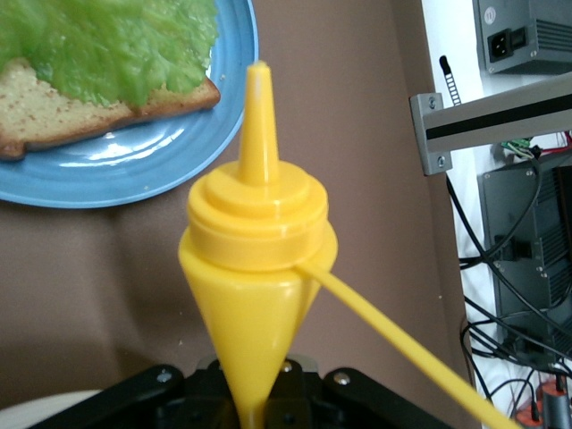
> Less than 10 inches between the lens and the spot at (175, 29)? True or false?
True.
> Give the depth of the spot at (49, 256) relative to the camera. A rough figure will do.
7 inches.
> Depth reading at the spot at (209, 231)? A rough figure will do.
3 inches.
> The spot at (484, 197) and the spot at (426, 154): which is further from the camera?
The spot at (484, 197).
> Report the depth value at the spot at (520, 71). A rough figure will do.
17 inches.
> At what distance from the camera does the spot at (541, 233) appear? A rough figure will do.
15 inches.
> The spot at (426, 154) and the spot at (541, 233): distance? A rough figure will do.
7 inches.
